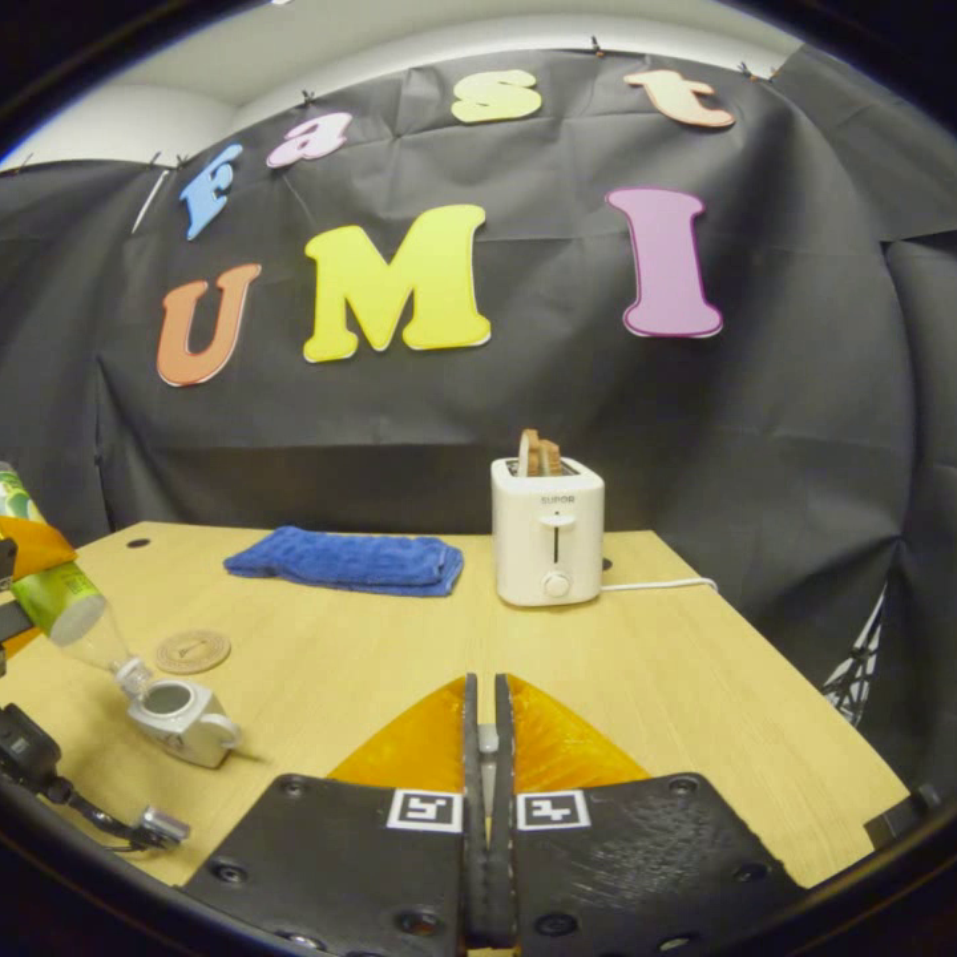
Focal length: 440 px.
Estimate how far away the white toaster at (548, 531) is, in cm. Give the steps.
Physical size: about 12.2 cm
Edges: (493, 531), (602, 531)
Size in pixels = 602 - 493 = 109 px
Depth = focal length * physical size / size in pixels = 440 * 12.2 / 109 = 49.2 cm
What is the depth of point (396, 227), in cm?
61.0
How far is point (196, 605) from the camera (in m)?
0.49
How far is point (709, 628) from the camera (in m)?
0.41
